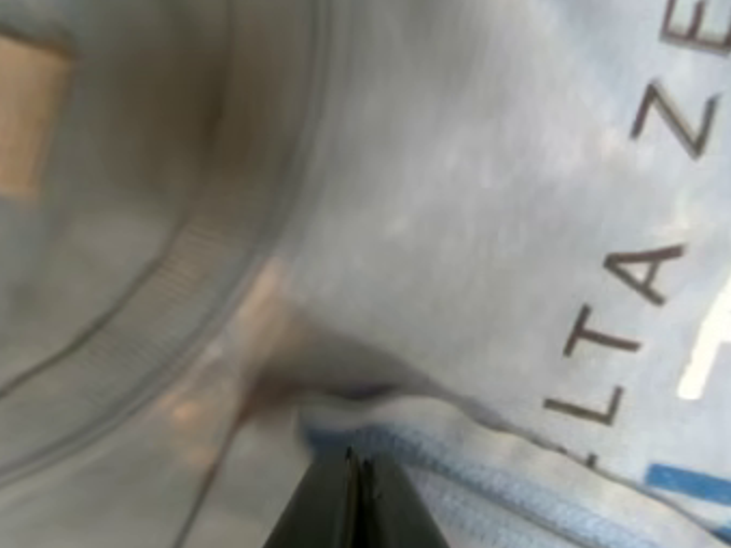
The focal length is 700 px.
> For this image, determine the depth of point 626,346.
~137 mm.
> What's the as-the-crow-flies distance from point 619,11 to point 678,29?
~11 mm.
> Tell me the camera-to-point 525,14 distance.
~116 mm.
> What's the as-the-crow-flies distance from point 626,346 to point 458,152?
~51 mm.
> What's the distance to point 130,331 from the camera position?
~135 mm.
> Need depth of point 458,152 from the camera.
~124 mm.
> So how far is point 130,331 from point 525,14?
~93 mm.
